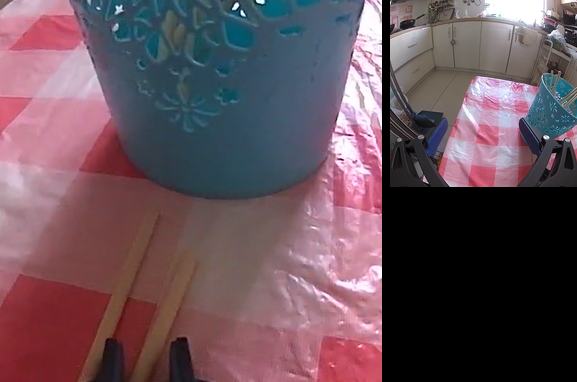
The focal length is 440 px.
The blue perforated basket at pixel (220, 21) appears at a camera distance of one hundred fourteen millimetres.
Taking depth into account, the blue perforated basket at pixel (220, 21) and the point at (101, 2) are thirty-six millimetres apart.
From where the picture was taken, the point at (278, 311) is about one hundred thirty-five millimetres away.
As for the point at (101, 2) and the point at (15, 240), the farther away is the point at (15, 240).
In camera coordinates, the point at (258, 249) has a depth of one hundred fifty-three millimetres.
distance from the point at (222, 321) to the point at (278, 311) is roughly nineteen millimetres
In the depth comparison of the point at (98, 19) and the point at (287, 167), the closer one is the point at (98, 19).
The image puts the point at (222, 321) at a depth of one hundred thirty-four millimetres.
